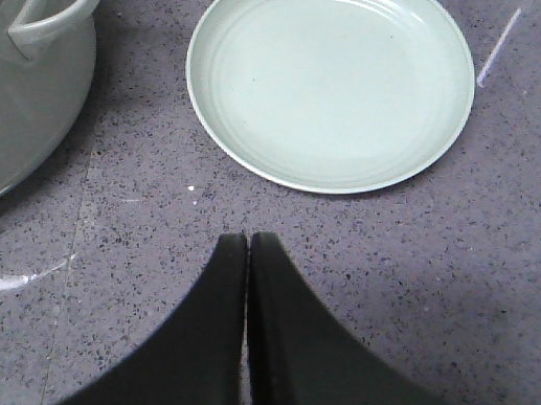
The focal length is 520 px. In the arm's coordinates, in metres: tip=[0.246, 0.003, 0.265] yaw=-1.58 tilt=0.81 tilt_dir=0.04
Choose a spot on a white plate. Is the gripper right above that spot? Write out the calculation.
White plate: at (330, 70)
Going straight down, the gripper lands at: (260, 343)
Offset right in the picture ≈ 0.050 m
Offset up in the picture ≈ 0.186 m
Picture right, in the arm's axes = (cos(yaw), sin(yaw)) = (cos(-1.58), sin(-1.58)) = (-0.009, -1.000)
Picture up, in the arm's axes = (-sin(yaw), cos(yaw)) = (1.000, -0.009)
Move = offset right · picture right + offset up · picture up = 0.050 · (-0.009, -1.000) + 0.186 · (1.000, -0.009) = (0.186, -0.052) m
Target = tip + move = (0.246, 0.003) + (0.186, -0.052) = (0.432, -0.049) m
Distance to move = √(0.186² + (-0.052)²) = 0.193 m
Lined up (within 0.02 m)? 0.193 ≥ 0.02, so no
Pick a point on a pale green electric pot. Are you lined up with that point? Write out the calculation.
Pale green electric pot: at (0, 95)
Going straight down, the gripper lands at: (260, 343)
Offset right in the picture ≈ -0.136 m
Offset up in the picture ≈ 0.115 m
Picture right, in the arm's axes = (cos(yaw), sin(yaw)) = (cos(-1.58), sin(-1.58)) = (-0.009, -1.000)
Picture up, in the arm's axes = (-sin(yaw), cos(yaw)) = (1.000, -0.009)
Move = offset right · picture right + offset up · picture up = -0.136 · (-0.009, -1.000) + 0.115 · (1.000, -0.009) = (0.116, 0.135) m
Target = tip + move = (0.246, 0.003) + (0.116, 0.135) = (0.362, 0.138) m
Distance to move = √(0.116² + 0.135²) = 0.178 m
Lined up (within 0.02 m)? 0.178 ≥ 0.02, so no
